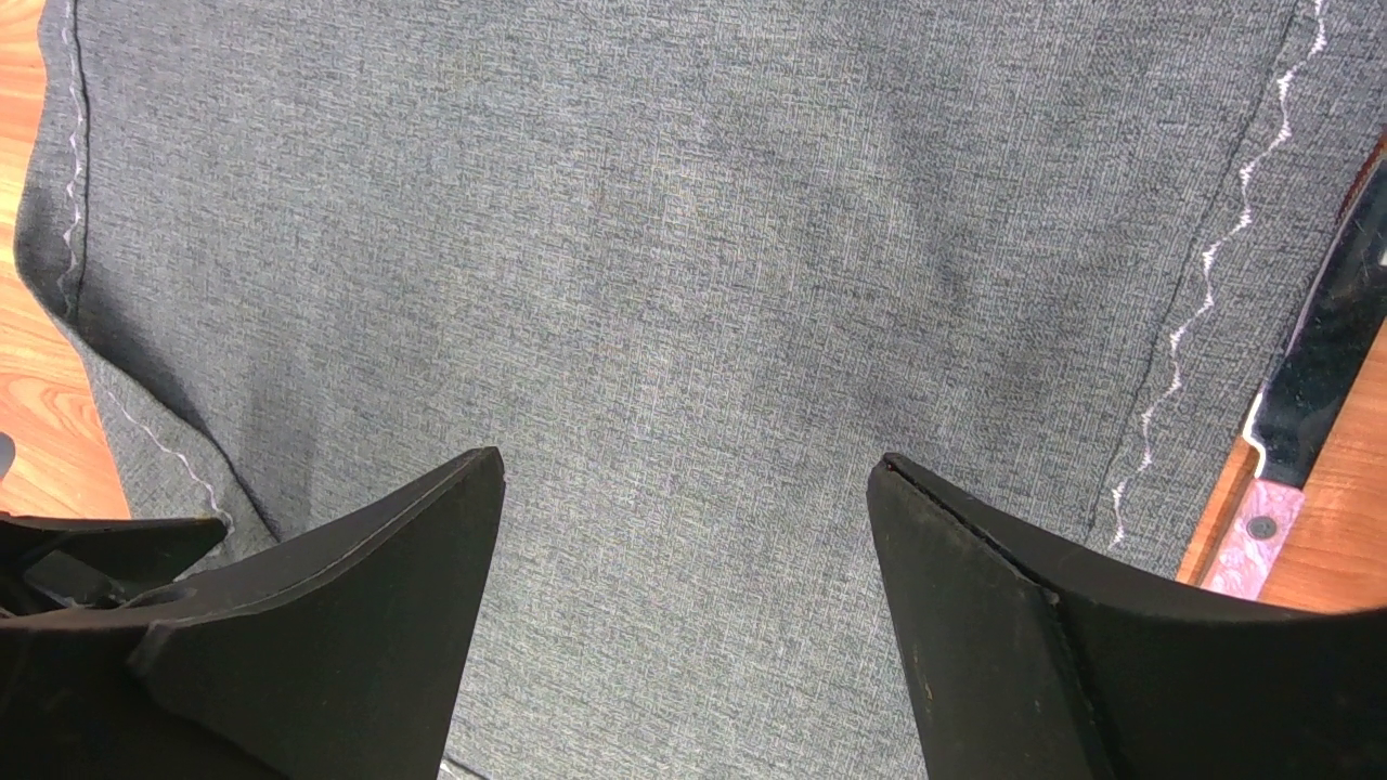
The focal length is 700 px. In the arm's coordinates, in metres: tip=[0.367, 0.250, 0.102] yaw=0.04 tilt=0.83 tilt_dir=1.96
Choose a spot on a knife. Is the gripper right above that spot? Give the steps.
Knife: pixel (1307, 386)
Spot straight below the gripper: (773, 412)
Offset right in the image ≈ 0.139 m
Offset up in the image ≈ 0.013 m
Image right, in the arm's axes = (cos(yaw), sin(yaw)) = (cos(0.04), sin(0.04)) = (0.999, 0.040)
Image up, in the arm's axes = (-sin(yaw), cos(yaw)) = (-0.040, 0.999)
Move = offset right × image right + offset up × image up = 0.139 × (0.999, 0.040) + 0.013 × (-0.040, 0.999) = (0.138, 0.019) m
Target = tip + move = (0.367, 0.250) + (0.138, 0.019) = (0.505, 0.269) m
Distance to move = √(0.138² + 0.019²) = 0.139 m
Lined up (within 0.02 m)? 0.139 ≥ 0.02, so no
